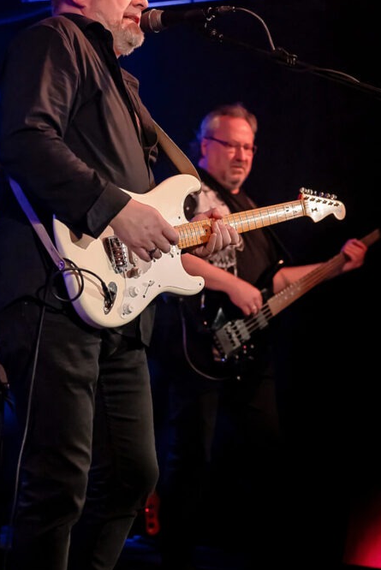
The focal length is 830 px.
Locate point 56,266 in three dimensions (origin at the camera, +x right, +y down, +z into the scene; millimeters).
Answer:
(-365, -50, 2271)

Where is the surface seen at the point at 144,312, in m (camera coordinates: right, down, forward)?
(-0.14, 0.08, 2.48)

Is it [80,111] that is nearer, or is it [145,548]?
[80,111]

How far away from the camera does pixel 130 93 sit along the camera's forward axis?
104 inches

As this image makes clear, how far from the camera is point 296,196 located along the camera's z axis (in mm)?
4800

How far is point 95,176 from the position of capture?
7.26 feet

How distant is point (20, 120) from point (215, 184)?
2080 mm

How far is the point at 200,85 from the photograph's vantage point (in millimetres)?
5157

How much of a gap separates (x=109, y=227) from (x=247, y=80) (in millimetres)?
2871

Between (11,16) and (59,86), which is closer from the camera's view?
(59,86)

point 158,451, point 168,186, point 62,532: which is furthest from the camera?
point 158,451

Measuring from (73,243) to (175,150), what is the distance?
0.82 meters

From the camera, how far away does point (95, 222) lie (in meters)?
2.20

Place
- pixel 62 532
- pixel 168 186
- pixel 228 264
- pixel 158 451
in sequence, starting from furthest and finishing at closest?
pixel 158 451 → pixel 228 264 → pixel 168 186 → pixel 62 532

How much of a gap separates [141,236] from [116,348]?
1.13 ft

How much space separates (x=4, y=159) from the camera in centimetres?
224

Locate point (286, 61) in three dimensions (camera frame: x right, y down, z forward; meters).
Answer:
(0.32, -0.75, 2.80)

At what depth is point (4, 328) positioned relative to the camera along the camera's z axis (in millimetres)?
2247

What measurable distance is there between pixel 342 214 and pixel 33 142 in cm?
193

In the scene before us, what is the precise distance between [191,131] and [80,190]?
3.12m

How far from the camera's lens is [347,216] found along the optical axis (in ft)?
15.2

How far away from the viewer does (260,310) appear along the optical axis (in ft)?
13.3

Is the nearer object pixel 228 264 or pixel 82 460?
pixel 82 460
